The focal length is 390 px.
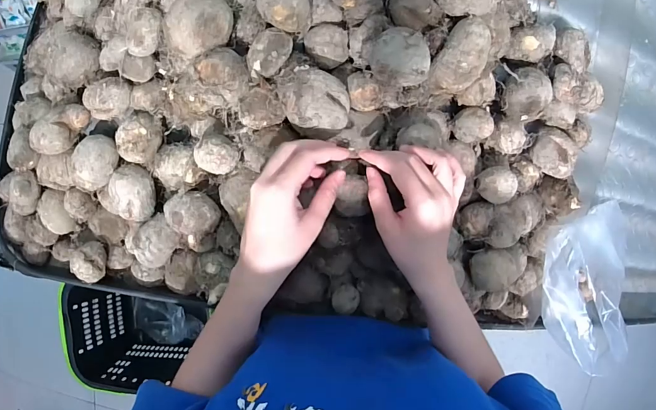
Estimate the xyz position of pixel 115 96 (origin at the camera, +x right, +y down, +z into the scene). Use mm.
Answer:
(-223, -120, 357)

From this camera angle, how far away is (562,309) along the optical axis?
1.368 feet

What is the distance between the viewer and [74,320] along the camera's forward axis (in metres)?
0.992

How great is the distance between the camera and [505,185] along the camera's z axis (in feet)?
1.228

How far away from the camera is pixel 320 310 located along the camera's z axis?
18.22 inches

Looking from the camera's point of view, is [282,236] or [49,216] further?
[49,216]

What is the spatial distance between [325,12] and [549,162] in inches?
11.49

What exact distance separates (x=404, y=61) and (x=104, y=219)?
0.389 meters

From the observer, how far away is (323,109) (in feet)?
1.048

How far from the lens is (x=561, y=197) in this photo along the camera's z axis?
1.330 feet

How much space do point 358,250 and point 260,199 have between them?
0.185m

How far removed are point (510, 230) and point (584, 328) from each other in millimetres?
203

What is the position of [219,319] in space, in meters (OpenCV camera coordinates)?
(-0.097, 0.104, 0.330)

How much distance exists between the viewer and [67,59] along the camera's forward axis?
345 mm

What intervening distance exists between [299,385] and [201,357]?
0.119 m

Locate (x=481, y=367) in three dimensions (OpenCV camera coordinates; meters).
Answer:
(0.167, 0.167, 0.360)

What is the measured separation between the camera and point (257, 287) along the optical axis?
12.22 inches

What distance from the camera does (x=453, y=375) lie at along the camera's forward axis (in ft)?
0.990

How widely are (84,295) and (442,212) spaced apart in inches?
46.01
